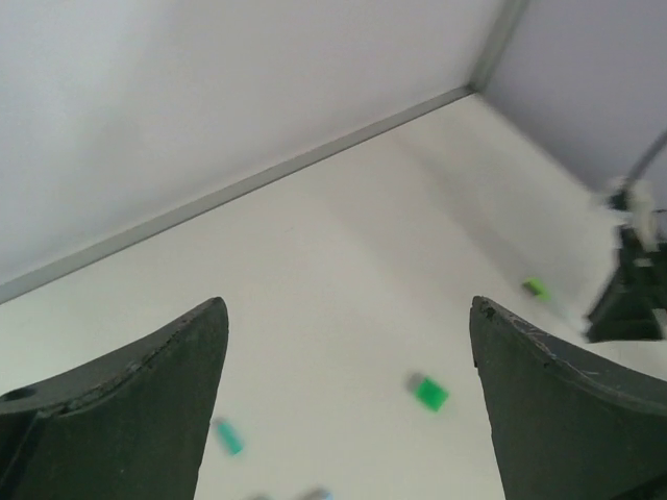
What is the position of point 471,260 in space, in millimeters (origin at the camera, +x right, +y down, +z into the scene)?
(181, 14, 578)

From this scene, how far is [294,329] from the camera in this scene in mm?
492

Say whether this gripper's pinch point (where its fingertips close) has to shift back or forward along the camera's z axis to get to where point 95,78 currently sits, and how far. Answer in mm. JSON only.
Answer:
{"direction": "forward", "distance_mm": 222}

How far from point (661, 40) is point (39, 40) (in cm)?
70.7

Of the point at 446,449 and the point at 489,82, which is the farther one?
the point at 489,82

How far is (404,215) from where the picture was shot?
60.1cm

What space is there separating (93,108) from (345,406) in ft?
1.182

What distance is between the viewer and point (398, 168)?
0.647 metres

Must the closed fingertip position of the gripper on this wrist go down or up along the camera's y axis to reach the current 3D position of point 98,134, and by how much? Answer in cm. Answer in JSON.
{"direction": "up", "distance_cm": 12.2}

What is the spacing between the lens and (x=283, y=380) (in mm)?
460

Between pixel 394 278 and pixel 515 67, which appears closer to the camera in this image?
pixel 394 278

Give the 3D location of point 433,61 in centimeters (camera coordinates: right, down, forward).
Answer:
(15.4, -28.9, 68.1)

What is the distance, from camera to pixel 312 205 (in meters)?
0.586

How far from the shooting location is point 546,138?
766 mm

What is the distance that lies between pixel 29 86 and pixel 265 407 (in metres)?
0.336

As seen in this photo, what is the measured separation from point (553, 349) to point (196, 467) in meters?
0.096

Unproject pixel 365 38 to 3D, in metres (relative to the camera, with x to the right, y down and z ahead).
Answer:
(0.039, -0.258, 0.543)

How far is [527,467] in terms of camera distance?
3.83 inches

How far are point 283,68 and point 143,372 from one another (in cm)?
46.3

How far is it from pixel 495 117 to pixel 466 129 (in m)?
0.074

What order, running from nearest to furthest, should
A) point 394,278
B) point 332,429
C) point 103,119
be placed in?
point 103,119 < point 332,429 < point 394,278

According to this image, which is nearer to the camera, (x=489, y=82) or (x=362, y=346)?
(x=362, y=346)

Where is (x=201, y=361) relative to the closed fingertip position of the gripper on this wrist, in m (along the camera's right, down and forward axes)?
(-0.041, 0.012, -0.027)

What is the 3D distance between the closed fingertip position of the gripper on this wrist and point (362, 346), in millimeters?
355

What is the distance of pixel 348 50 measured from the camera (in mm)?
539

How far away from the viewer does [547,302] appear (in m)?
0.559

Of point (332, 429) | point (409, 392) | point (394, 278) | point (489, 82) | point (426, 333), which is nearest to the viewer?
point (332, 429)
